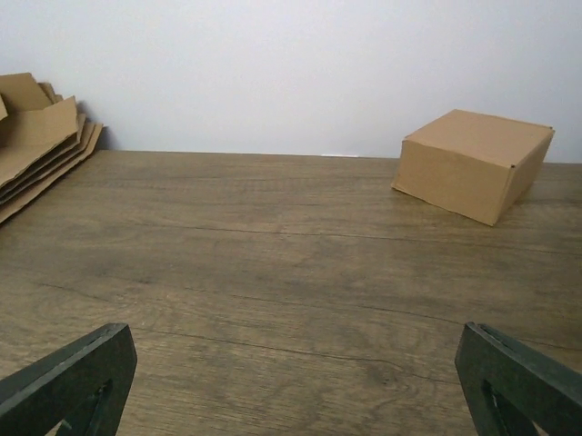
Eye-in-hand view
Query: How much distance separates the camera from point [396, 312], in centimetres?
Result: 25 cm from the camera.
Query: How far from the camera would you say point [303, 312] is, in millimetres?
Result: Roughly 249 mm.
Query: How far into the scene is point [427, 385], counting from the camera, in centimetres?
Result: Around 20 cm.
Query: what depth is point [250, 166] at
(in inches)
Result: The depth is 18 in.
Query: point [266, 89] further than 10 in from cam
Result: yes
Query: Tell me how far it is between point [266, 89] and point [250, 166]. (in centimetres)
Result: Around 11 cm.
